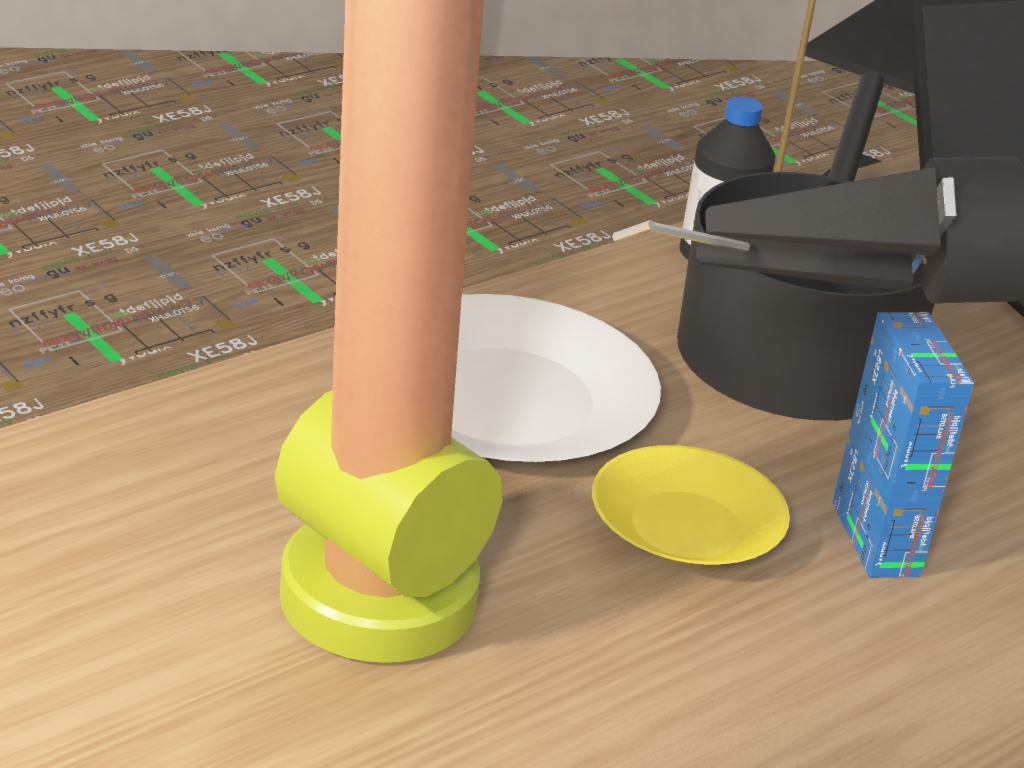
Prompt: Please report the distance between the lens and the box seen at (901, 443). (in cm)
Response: 137 centimetres

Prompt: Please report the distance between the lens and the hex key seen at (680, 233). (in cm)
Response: 114 centimetres

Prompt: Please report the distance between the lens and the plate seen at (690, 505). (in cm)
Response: 147 centimetres

